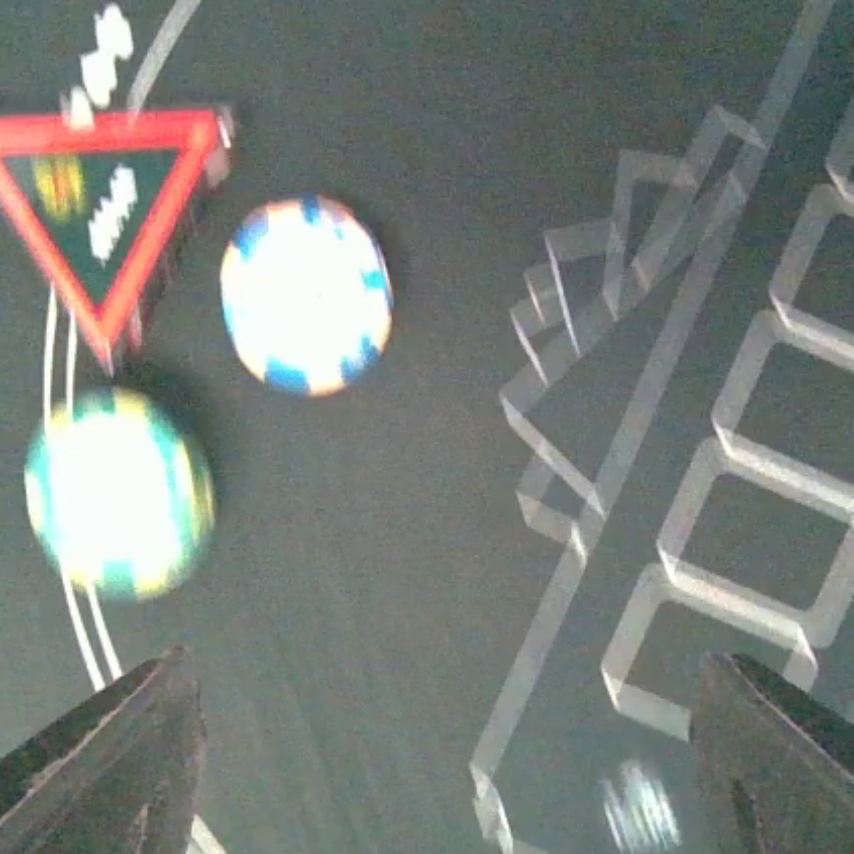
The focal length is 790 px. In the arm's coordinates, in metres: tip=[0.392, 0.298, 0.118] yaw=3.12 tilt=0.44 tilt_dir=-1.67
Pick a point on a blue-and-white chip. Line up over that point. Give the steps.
Blue-and-white chip: at (301, 275)
Spot straight below the gripper: (431, 544)
Gap right in the image ≈ -0.030 m
Gap up in the image ≈ 0.066 m
Image right, in the arm's axes = (cos(yaw), sin(yaw)) = (cos(3.12), sin(3.12)) = (-1.000, 0.022)
Image up, in the arm's axes = (-sin(yaw), cos(yaw)) = (-0.022, -1.000)
Move = gap right · image right + gap up · image up = -0.030 · (-1.000, 0.022) + 0.066 · (-0.022, -1.000) = (0.029, -0.067) m
Goal = tip + move = (0.392, 0.298) + (0.029, -0.067) = (0.421, 0.231) m
Distance to move = √(0.029² + (-0.067)²) = 0.073 m
Lined up before the move (within 0.02 m)? 0.073 ≥ 0.02, so no
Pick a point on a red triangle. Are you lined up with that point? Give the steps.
Red triangle: at (194, 134)
Spot straight below the gripper: (431, 544)
Gap right in the image ≈ -0.055 m
Gap up in the image ≈ 0.100 m
Image right, in the arm's axes = (cos(yaw), sin(yaw)) = (cos(3.12), sin(3.12)) = (-1.000, 0.022)
Image up, in the arm's axes = (-sin(yaw), cos(yaw)) = (-0.022, -1.000)
Move = gap right · image right + gap up · image up = -0.055 · (-1.000, 0.022) + 0.100 · (-0.022, -1.000) = (0.053, -0.101) m
Goal = tip + move = (0.392, 0.298) + (0.053, -0.101) = (0.445, 0.197) m
Distance to move = √(0.053² + (-0.101)²) = 0.114 m
Lined up (within 0.02 m)? 0.114 ≥ 0.02, so no
